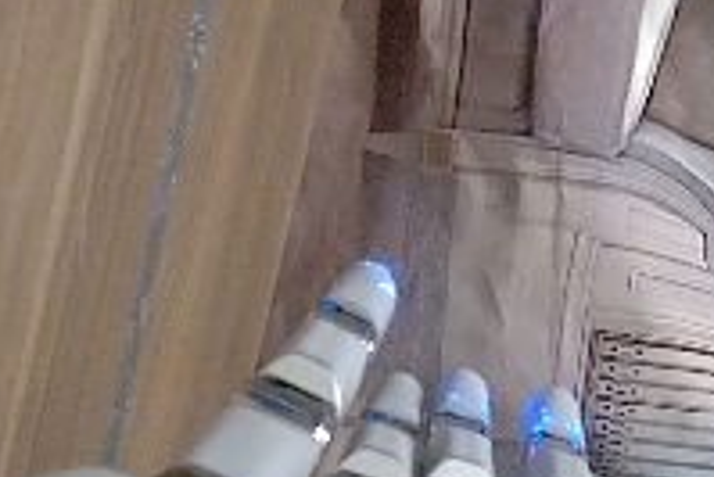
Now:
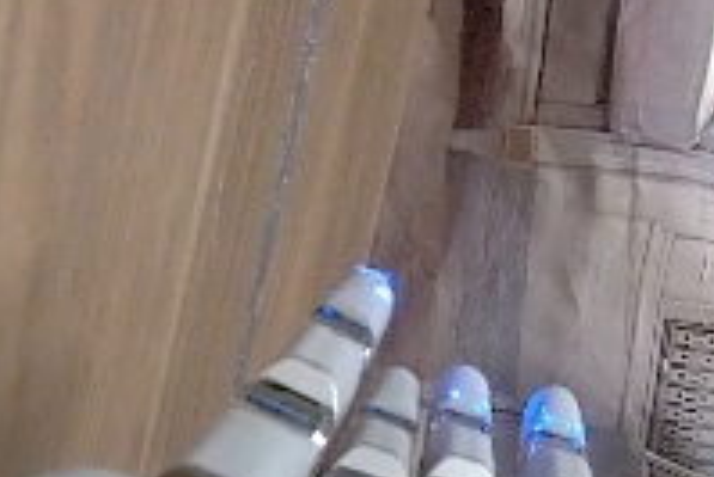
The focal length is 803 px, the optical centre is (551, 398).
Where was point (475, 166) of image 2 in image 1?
[393, 170]
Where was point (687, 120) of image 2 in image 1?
[612, 126]
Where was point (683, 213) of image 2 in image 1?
[609, 221]
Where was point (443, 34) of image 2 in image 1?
[357, 32]
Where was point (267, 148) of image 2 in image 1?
[148, 143]
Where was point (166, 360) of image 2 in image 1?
[25, 377]
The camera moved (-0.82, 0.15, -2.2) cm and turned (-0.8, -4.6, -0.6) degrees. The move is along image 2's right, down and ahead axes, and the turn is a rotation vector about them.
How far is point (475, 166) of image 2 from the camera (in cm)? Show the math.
Same point in image 1: (393, 170)
Lens distortion: small, but non-square pixels can throw off triangulation
Depth by eye ≈ 60.5 cm
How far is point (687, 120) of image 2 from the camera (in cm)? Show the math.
Same point in image 1: (612, 126)
Lens distortion: small, but non-square pixels can throw off triangulation
Depth by eye ≈ 58.7 cm
